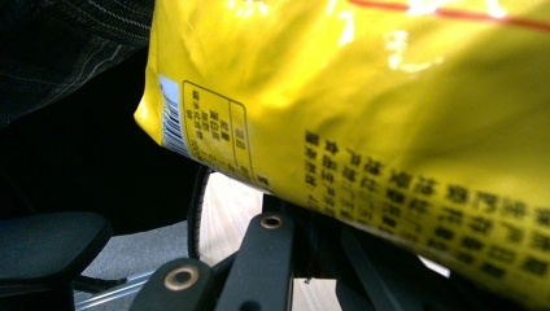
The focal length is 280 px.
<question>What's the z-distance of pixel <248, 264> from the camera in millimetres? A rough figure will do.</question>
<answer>Around 60mm.</answer>
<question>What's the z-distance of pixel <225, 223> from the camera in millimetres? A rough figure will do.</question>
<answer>Around 314mm.</answer>
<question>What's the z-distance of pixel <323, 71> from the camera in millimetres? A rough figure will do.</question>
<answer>Around 52mm.</answer>
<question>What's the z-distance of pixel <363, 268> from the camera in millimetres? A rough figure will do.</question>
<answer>Around 64mm.</answer>
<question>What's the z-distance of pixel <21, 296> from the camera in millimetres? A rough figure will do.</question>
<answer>Around 261mm.</answer>
